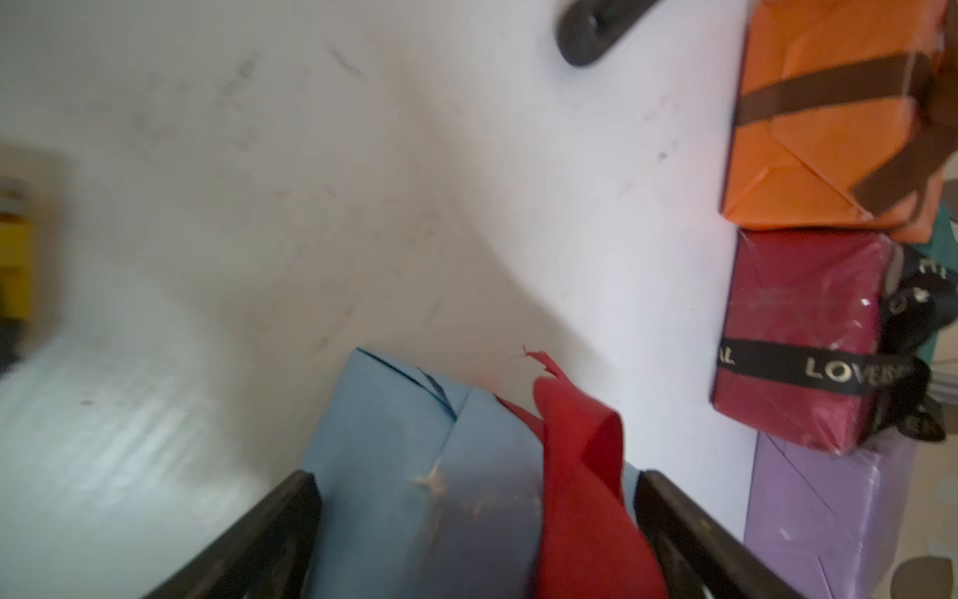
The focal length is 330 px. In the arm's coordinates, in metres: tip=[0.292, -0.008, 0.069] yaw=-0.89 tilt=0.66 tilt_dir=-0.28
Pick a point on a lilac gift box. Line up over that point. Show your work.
Lilac gift box: pixel (826, 504)
Going straight down, the gripper lands at: (407, 412)
Gap right in the image ≈ 0.339 m
Gap up in the image ≈ -0.133 m
Image right, in the arm's axes = (cos(yaw), sin(yaw)) = (cos(-0.89), sin(-0.89)) = (0.629, -0.777)
Image up, in the arm's axes = (-sin(yaw), cos(yaw)) = (0.777, 0.629)
Move = gap right × image right + gap up × image up = 0.339 × (0.629, -0.777) + (-0.133) × (0.777, 0.629) = (0.110, -0.347) m
Target = tip + move = (0.292, -0.008) + (0.110, -0.347) = (0.402, -0.355) m
Length of the move = √(0.110² + (-0.347)²) = 0.364 m
Lined up already (within 0.02 m)? 0.364 ≥ 0.02, so no
